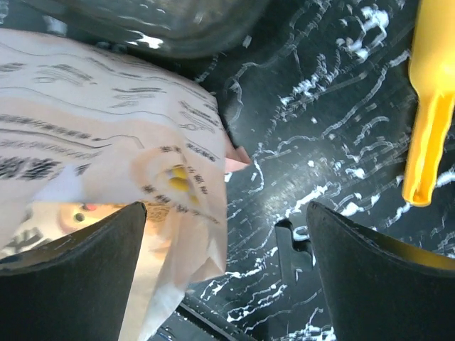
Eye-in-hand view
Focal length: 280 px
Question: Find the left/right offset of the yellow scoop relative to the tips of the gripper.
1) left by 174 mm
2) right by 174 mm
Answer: 2)

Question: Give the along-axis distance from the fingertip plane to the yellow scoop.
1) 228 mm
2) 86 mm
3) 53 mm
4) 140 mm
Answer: 4)

